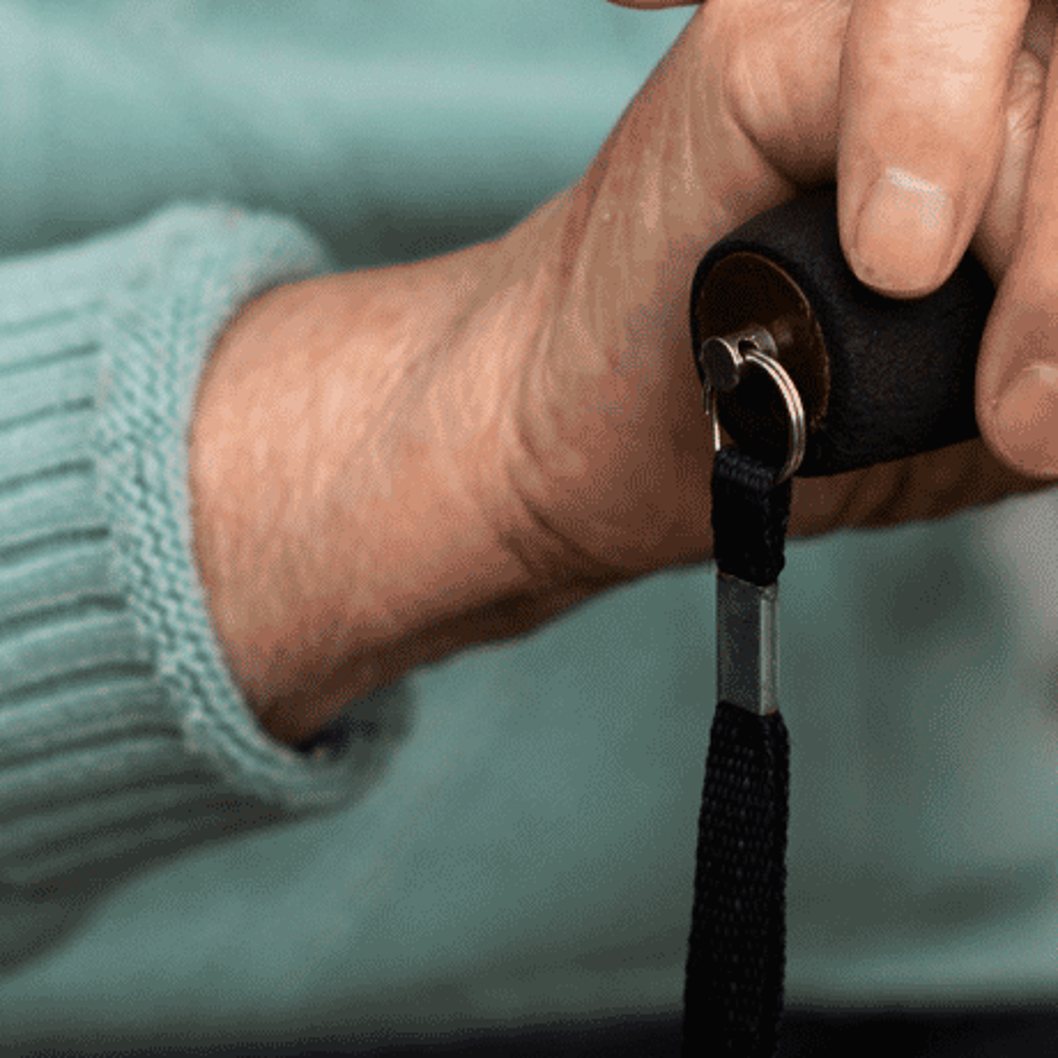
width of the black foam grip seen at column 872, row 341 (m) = 0.029
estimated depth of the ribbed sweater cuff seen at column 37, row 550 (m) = 0.452
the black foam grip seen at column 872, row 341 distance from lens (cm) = 35.4
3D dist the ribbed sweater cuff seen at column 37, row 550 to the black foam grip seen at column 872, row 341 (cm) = 14.3
